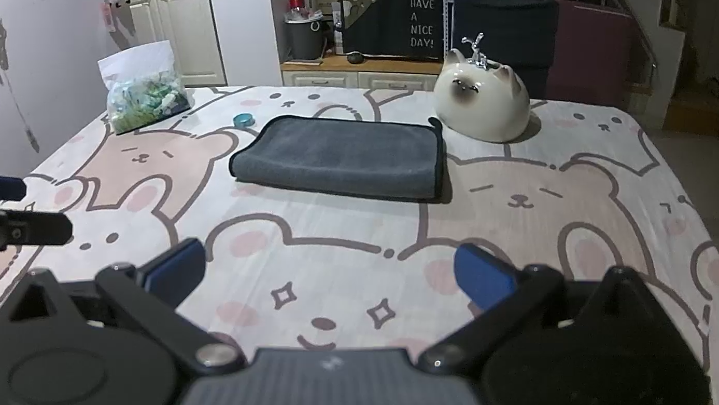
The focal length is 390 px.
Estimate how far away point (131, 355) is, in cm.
5.1
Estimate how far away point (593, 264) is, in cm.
35.0
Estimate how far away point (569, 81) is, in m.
1.681
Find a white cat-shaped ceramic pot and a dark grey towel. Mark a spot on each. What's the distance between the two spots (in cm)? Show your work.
White cat-shaped ceramic pot: pixel (482, 99), depth ≈ 55.1 cm
Dark grey towel: pixel (376, 160), depth ≈ 54.3 cm
Difference across the image ≈ 19.0 cm
Depth difference = 55.1 - 54.3 = 0.8 cm
Straight-line distance = √(difference across the image² + depth difference²) = √(19.0² + 0.8²) = 19.0 cm
